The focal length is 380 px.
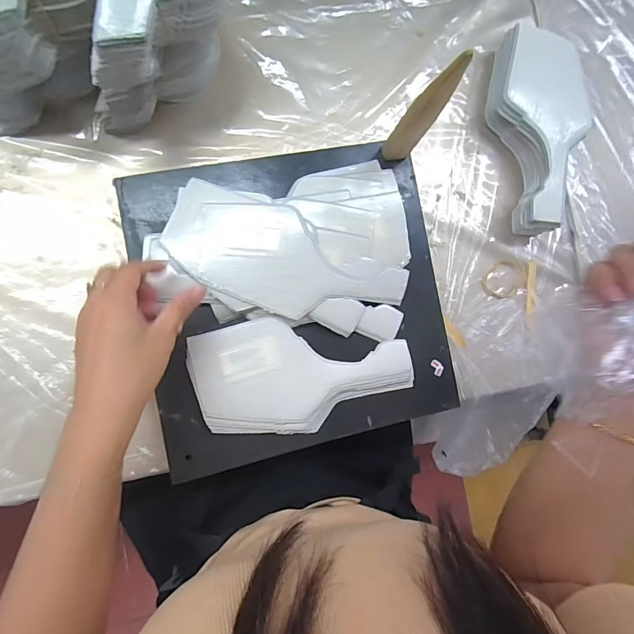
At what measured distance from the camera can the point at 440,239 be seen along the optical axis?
44.4 cm

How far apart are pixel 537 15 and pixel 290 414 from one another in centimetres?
55.6

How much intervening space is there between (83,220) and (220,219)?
143mm

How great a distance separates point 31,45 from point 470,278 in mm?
457

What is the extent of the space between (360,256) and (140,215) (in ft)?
0.717

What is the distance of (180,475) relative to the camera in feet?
1.207

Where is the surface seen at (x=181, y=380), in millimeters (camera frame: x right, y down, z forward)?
(-129, 60, 365)

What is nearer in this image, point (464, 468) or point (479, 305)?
point (479, 305)

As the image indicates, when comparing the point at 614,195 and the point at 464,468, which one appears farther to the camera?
the point at 464,468

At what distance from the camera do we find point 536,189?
43.4cm

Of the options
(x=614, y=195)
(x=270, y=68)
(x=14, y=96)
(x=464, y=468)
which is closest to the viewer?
(x=14, y=96)

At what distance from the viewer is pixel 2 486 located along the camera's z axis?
0.358 m

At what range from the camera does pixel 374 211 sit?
385mm

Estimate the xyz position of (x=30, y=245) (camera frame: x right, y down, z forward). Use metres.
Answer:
(-0.278, -0.070, 0.373)

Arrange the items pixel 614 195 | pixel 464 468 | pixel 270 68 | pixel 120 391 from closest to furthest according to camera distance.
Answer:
pixel 120 391, pixel 270 68, pixel 614 195, pixel 464 468

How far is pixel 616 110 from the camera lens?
48.4 centimetres

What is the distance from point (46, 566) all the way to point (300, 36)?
1.713 ft

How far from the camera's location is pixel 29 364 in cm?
36.8

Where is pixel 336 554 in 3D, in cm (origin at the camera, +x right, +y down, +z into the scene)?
(1.2, 14.6, 23.5)

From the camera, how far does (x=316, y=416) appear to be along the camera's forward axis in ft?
1.254

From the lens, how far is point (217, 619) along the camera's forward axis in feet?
0.662

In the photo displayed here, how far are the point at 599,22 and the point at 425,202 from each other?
0.333 metres

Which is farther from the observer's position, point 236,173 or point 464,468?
point 464,468
